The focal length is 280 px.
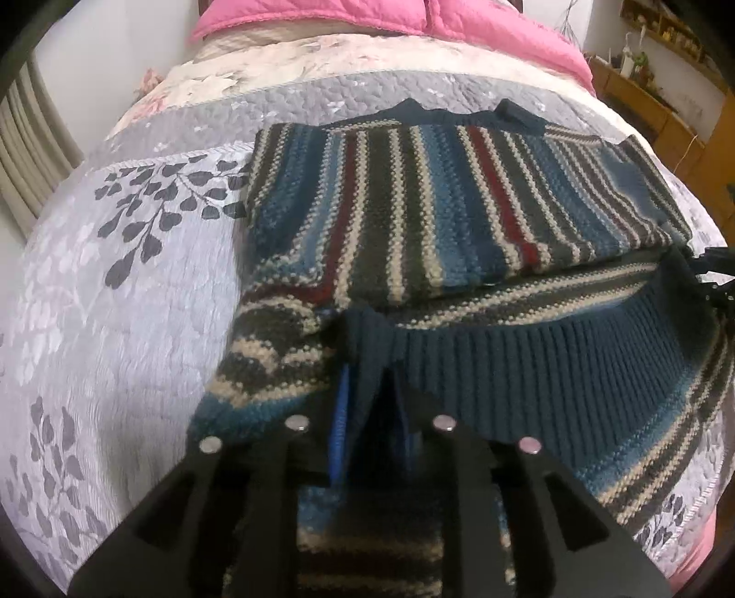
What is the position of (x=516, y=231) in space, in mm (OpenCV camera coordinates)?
(94, -45, 158)

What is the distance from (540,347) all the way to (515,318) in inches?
0.87

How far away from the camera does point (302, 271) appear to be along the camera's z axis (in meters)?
0.13

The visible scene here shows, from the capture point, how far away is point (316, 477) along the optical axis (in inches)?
2.46

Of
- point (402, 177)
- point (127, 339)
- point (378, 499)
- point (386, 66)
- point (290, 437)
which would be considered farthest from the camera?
point (386, 66)

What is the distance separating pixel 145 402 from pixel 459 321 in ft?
0.58

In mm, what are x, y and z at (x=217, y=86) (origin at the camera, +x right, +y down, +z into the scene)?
(-239, -343, 301)

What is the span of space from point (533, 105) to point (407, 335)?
415 mm

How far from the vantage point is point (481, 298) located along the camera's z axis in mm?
149

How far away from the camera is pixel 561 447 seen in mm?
102

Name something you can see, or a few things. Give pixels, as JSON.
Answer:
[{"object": "bed", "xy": [115, 285]}]

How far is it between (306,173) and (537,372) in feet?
0.63

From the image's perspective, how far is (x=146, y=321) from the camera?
132 millimetres

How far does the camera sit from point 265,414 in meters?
0.10

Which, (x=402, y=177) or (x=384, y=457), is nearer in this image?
(x=384, y=457)

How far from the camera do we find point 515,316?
143 millimetres

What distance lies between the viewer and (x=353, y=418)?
106 millimetres

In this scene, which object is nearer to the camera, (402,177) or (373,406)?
(373,406)
